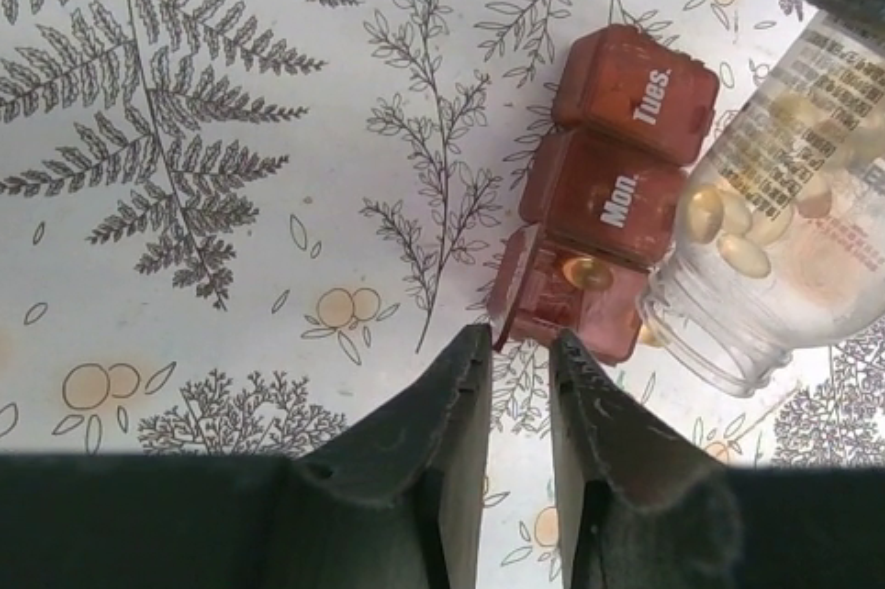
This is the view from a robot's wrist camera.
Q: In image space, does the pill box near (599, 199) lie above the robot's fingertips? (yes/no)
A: Yes.
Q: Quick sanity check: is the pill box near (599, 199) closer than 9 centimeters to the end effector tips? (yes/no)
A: Yes.
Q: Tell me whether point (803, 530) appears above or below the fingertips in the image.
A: Below.
